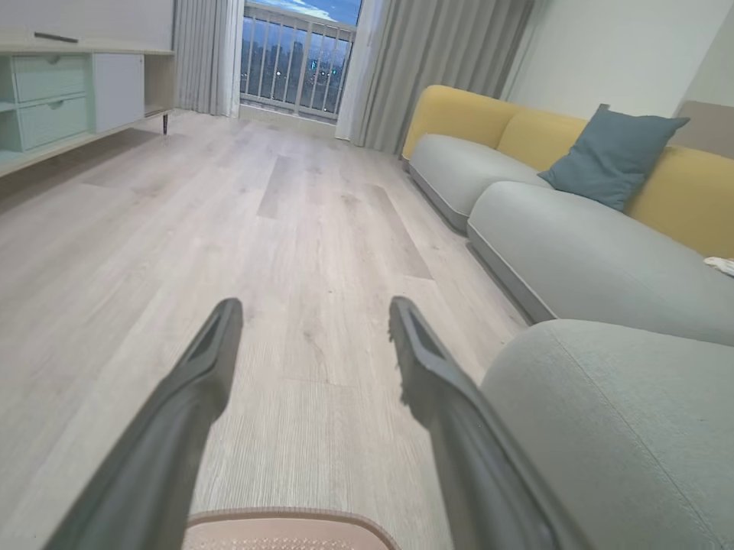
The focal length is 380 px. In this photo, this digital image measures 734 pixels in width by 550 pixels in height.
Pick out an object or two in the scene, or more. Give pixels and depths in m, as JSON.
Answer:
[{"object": "blue cushion", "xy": [612, 153], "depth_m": 1.725}]

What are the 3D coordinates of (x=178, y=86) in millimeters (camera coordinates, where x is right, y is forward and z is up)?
(-1610, 2994, 1618)

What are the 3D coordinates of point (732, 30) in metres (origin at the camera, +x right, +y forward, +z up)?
(1.759, 1.819, 1.172)

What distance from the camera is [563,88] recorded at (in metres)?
2.836

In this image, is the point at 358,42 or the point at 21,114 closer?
the point at 21,114

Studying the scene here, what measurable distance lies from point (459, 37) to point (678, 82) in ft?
6.534

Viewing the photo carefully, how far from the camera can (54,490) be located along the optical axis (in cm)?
50.3

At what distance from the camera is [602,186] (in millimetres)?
1717

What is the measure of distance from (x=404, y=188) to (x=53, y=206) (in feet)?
6.389

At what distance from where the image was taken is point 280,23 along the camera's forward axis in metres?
3.208

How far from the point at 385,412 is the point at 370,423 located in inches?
2.04

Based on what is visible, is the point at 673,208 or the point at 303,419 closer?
the point at 303,419

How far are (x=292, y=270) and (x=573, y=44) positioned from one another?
9.510ft

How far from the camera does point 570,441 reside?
51.2 centimetres

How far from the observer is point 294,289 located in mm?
1147

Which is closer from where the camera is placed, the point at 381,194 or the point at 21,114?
the point at 21,114

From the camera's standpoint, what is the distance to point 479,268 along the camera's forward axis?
1.676 meters

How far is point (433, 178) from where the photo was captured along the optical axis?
233.0 centimetres
